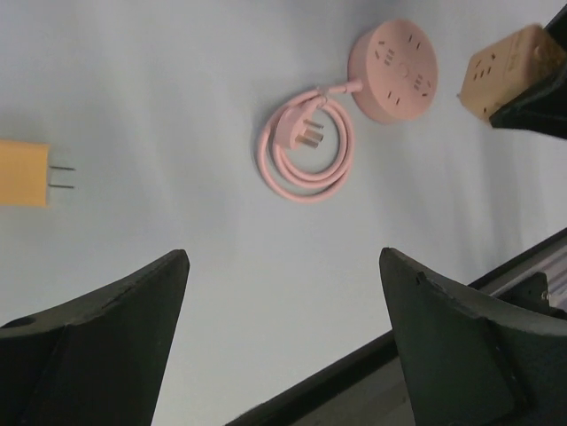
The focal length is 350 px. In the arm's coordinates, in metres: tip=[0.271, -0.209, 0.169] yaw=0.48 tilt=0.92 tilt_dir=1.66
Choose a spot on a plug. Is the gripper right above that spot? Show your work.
Plug: pixel (512, 64)
Going straight down, the gripper lands at: (197, 227)
Offset right in the picture ≈ 0.211 m
Offset up in the picture ≈ 0.126 m
Picture right, in the arm's axes = (cos(yaw), sin(yaw)) = (cos(0.48), sin(0.48)) = (0.887, 0.462)
Picture up, in the arm's axes = (-sin(yaw), cos(yaw)) = (-0.462, 0.887)
Move = offset right * picture right + offset up * picture up = 0.211 * (0.887, 0.462) + 0.126 * (-0.462, 0.887) = (0.129, 0.209) m
New position = tip + move = (0.271, -0.209) + (0.129, 0.209) = (0.400, 0.000) m
Length of the move = sqrt(0.129^2 + 0.209^2) = 0.246 m
Lined up (within 0.02 m)? 0.246 >= 0.02, so no
